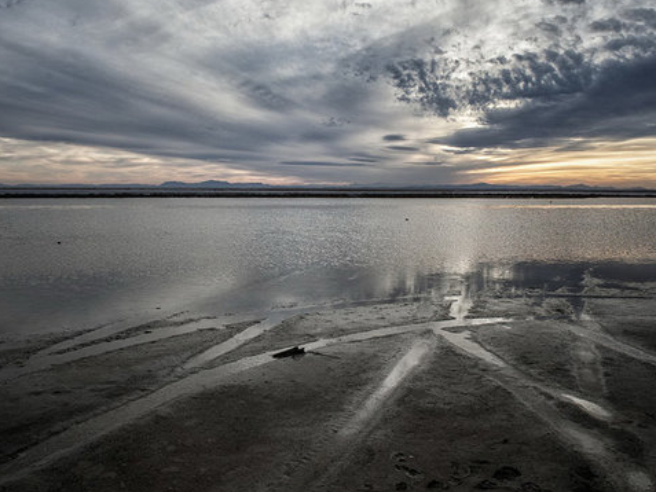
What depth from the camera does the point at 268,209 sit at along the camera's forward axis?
74.4 metres

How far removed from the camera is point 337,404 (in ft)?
23.7

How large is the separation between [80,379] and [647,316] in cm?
1417

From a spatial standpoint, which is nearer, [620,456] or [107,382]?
[620,456]

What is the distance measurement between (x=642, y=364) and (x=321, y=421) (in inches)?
269

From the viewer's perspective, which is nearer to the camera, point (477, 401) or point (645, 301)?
point (477, 401)

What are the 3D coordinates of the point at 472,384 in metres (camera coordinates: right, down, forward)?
(2.56, 2.47, 8.08)

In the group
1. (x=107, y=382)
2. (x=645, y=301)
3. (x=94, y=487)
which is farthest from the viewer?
(x=645, y=301)

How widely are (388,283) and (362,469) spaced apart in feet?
40.3

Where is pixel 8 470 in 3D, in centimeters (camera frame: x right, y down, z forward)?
(-385, 271, 524)

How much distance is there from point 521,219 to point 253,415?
51.7 meters

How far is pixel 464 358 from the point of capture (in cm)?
940

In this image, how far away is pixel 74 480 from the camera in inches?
200

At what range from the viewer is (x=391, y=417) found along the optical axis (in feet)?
22.3

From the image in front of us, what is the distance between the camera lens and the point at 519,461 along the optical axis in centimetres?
564

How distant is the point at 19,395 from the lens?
284 inches

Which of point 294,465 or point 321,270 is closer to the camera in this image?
point 294,465

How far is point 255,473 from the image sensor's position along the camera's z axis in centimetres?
529

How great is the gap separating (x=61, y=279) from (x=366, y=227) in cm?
2870

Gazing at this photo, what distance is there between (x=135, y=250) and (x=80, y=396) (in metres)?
18.8

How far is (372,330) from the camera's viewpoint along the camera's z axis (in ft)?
37.5

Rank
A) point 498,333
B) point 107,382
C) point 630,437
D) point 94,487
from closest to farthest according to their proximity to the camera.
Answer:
point 94,487 < point 630,437 < point 107,382 < point 498,333

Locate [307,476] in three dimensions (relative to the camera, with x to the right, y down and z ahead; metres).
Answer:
(-0.25, 2.71, 5.23)
